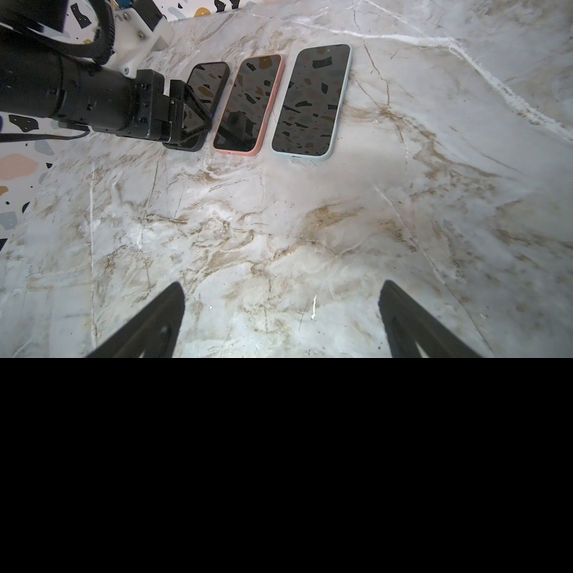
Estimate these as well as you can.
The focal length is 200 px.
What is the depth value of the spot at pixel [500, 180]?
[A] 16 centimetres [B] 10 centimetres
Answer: [A] 16 centimetres
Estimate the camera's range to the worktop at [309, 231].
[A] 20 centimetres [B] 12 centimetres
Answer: [A] 20 centimetres
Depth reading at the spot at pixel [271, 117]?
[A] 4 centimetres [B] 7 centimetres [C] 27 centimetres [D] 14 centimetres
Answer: [C] 27 centimetres
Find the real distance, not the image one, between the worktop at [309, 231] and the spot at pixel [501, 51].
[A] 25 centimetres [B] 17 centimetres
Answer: [A] 25 centimetres
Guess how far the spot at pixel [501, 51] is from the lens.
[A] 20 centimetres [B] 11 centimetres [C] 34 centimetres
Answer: [A] 20 centimetres
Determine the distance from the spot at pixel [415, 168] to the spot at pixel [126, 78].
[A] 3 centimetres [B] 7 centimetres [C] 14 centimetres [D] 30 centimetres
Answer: [D] 30 centimetres
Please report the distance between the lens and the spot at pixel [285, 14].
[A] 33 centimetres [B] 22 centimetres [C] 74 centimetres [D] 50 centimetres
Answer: [A] 33 centimetres
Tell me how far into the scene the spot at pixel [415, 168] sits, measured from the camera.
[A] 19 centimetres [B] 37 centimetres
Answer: [A] 19 centimetres
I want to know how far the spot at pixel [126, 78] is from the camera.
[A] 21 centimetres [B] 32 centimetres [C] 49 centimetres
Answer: [A] 21 centimetres
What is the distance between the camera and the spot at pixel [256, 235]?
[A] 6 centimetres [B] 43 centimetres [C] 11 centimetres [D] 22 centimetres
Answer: [D] 22 centimetres
